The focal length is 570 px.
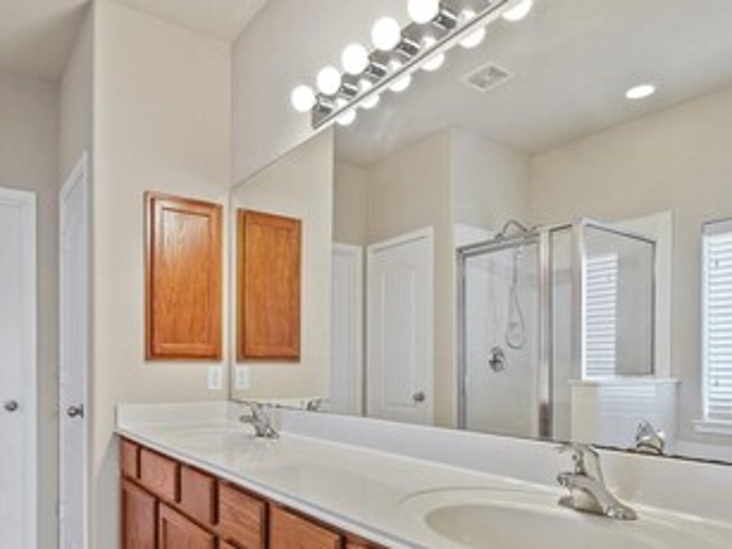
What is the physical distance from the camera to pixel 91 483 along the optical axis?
88.6 inches

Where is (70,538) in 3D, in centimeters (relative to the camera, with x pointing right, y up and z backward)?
(-152, -135, -263)

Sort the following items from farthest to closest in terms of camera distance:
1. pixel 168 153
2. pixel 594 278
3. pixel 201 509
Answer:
pixel 168 153 → pixel 201 509 → pixel 594 278

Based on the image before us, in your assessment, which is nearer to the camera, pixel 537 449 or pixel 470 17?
pixel 537 449

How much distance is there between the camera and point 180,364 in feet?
8.27

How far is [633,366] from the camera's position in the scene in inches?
47.8

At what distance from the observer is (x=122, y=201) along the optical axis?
245 cm

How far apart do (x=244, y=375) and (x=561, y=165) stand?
1.68 meters

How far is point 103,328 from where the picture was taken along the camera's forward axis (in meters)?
2.33

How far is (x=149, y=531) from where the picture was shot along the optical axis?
74.2 inches

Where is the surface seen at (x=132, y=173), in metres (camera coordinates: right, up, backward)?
(-1.03, 0.42, -2.51)

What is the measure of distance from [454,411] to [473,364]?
0.49ft

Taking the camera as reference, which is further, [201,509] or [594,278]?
[201,509]

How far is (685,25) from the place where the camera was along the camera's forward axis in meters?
1.24

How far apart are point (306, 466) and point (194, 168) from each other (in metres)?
1.70

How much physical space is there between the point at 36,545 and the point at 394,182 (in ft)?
8.84

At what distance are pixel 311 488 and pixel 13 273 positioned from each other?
2525 mm

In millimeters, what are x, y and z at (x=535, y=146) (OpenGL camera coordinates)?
(387, 282, -1443)

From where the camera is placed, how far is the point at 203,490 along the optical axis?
1.54 metres

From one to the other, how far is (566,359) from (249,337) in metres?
1.57

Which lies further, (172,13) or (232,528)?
(172,13)

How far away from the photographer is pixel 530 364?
1.41 m

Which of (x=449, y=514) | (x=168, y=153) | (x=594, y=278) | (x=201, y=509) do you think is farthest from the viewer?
(x=168, y=153)
